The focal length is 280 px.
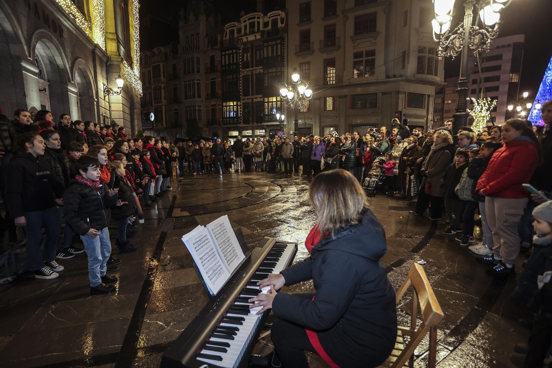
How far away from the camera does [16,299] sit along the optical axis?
136 inches

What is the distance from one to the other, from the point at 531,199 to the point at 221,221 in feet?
15.0

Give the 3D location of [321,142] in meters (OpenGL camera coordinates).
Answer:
(2.29, 2.06, -13.85)

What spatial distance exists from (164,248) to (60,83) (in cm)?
1129

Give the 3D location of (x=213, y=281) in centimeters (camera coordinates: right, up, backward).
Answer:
(-41, -65, -185)

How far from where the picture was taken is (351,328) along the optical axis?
1649 millimetres

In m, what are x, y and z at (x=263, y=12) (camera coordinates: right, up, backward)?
(-1.62, 23.04, -37.41)

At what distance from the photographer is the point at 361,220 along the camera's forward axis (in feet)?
5.48

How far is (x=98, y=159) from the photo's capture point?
398 centimetres

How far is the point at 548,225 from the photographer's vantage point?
2283mm

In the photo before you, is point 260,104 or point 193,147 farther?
point 260,104

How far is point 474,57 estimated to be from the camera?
7331 centimetres

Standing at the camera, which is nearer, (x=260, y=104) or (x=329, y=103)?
(x=329, y=103)

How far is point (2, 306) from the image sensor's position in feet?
10.8

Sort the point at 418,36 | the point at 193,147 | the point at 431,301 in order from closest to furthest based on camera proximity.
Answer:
the point at 431,301, the point at 193,147, the point at 418,36

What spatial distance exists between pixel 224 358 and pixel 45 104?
13762mm

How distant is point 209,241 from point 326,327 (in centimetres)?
94

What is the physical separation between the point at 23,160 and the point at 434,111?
7677 cm

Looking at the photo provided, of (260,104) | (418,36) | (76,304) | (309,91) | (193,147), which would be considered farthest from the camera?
(260,104)

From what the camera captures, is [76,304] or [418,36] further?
[418,36]

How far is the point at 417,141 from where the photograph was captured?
8.96 meters

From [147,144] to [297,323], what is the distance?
31.4 feet

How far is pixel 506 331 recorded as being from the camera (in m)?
2.76
